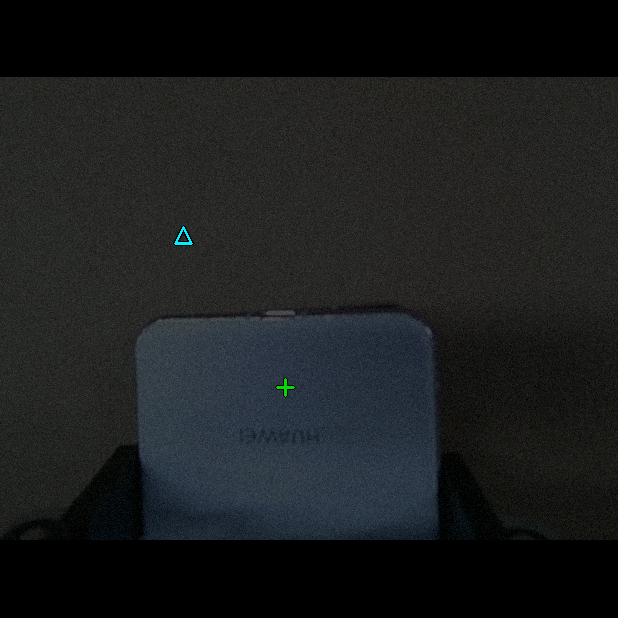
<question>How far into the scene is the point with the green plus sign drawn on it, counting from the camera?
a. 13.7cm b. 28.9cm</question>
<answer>a. 13.7cm</answer>
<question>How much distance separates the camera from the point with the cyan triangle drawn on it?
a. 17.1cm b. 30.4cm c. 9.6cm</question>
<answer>a. 17.1cm</answer>
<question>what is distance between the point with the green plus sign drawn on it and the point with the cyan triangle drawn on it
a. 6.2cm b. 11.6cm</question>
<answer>a. 6.2cm</answer>
